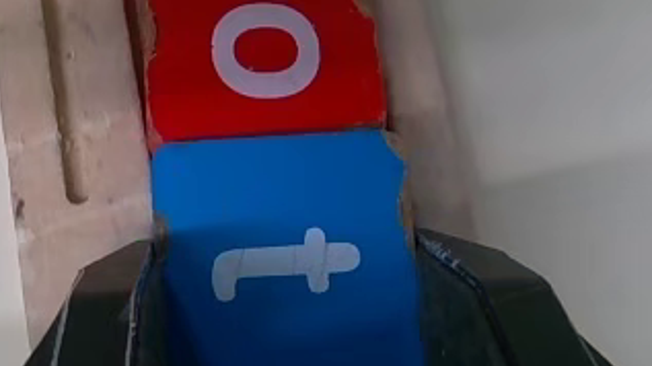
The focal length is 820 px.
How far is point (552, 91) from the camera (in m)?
0.126
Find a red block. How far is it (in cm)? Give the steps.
Position in the image: (266, 50)
Opposite edges: (155, 39), (373, 25)
Apparent size = sqrt((373 - 155)^2 + (39 - 25)^2) = 218 px
Physical size ≈ 3.0 cm
Distance = focal length * physical size / apparent size = 820 * 3.0 / 218 = 11.3 cm
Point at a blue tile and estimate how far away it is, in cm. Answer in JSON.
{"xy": [311, 313], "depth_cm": 9.4}
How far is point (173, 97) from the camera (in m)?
0.109
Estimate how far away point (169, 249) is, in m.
0.096
